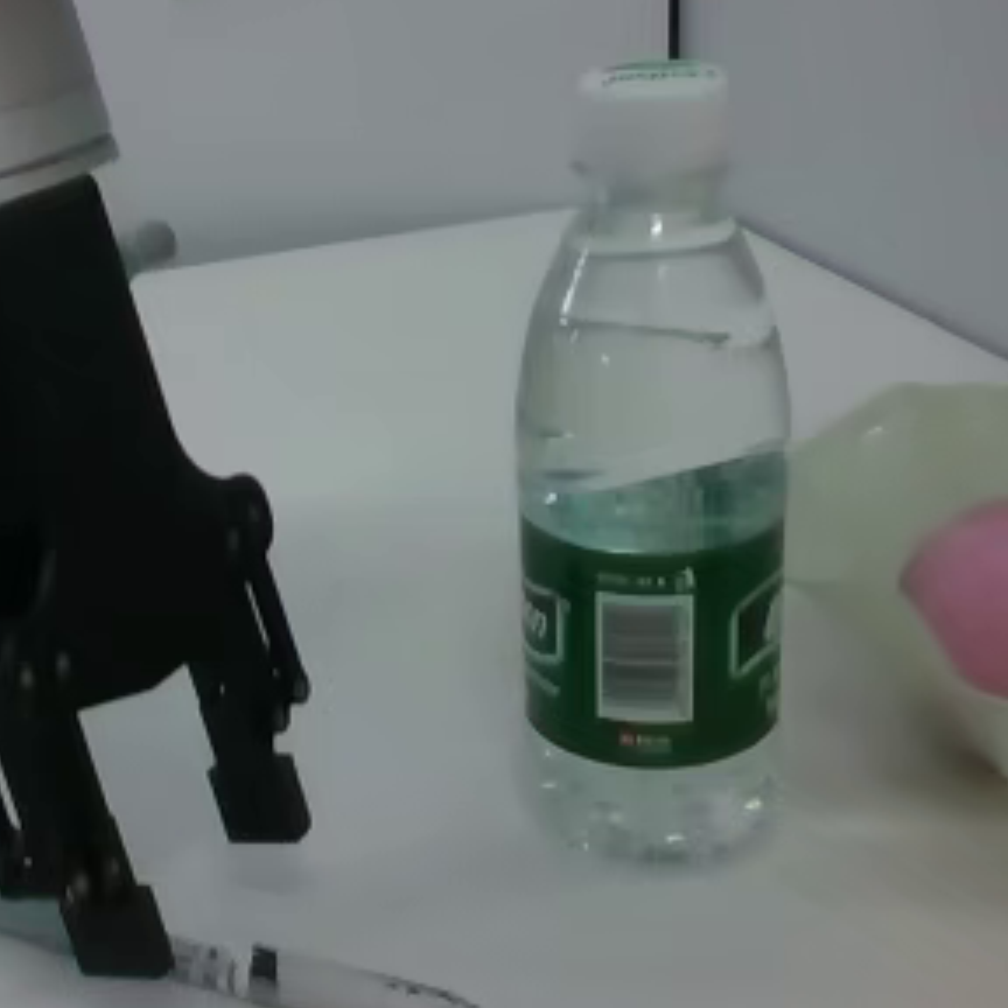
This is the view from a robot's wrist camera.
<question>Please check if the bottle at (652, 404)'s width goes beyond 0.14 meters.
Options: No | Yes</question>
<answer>No</answer>
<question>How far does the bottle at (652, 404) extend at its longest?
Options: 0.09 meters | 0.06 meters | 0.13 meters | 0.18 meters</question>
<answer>0.18 meters</answer>
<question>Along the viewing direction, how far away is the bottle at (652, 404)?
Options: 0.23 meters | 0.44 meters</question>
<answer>0.44 meters</answer>
